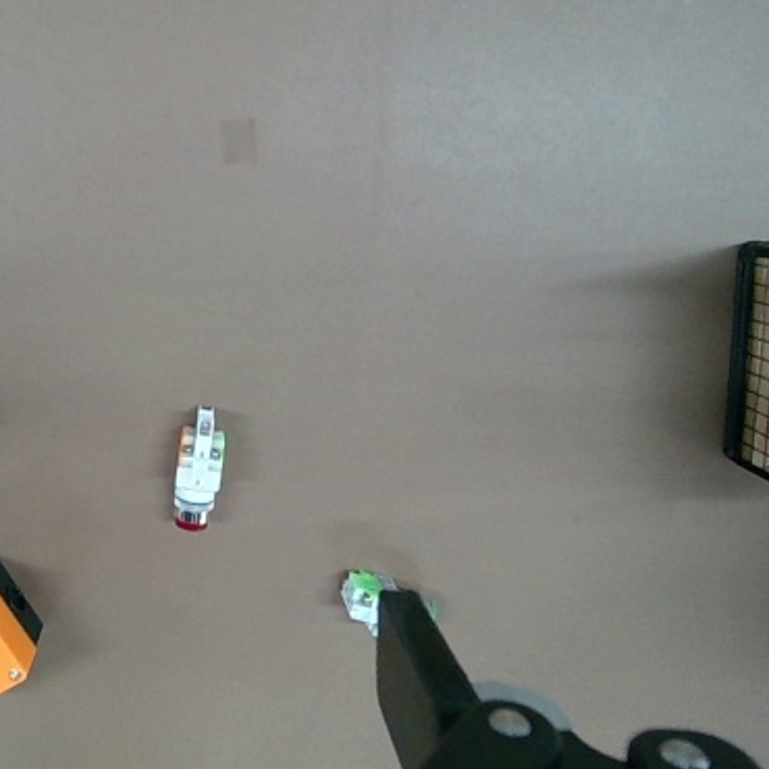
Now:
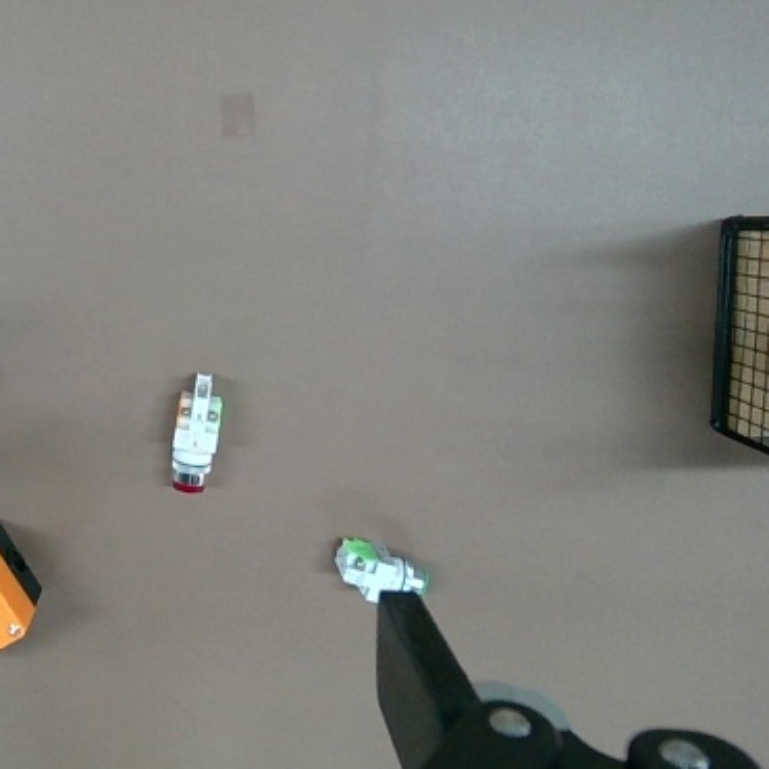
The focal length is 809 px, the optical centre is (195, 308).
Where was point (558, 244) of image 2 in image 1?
[570, 271]
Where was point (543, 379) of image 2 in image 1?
[554, 409]
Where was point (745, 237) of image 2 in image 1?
[762, 265]
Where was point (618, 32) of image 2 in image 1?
[634, 51]
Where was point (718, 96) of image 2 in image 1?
[737, 118]
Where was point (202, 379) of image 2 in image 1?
[204, 414]
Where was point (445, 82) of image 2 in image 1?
[455, 105]
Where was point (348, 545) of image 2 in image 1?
[354, 579]
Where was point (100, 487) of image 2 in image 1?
[101, 523]
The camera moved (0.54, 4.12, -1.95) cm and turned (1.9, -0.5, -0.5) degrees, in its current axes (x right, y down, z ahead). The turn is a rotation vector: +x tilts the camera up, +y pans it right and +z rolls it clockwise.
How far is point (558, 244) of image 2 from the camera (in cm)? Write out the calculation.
In image 1: (570, 271)
Lens distortion: small
With the camera's turn undone = (570, 271) rotated by (-1.9, 0.5, 0.5) degrees = (578, 301)
Disparity in y = 301 - 244 = 57 px
Pixels from centre = 301 - 308 = -7 px
Depth = (focal length × move down - pixels from centre × move ahead) / disparity = (809 × 4.12 - (-7) × (-1.95)) / 57 = (3333.08 - 13.65) / 57 = 3319.43 / 57 = 58.2 cm
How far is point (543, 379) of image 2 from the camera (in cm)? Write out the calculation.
In image 1: (554, 409)
Lens distortion: small
With the camera's turn undone = (554, 409) rotated by (-1.9, 0.5, 0.5) degrees = (563, 440)
Disparity in y = 440 - 379 = 61 px
Pixels from centre = 440 - 308 = 132 px
Depth = (focal length × move down - pixels from centre × move ahead) / disparity = (809 × 4.12 - 132 × (-1.95)) / 61 = (3333.08 - (-257.4)) / 61 = 3590.48 / 61 = 58.9 cm
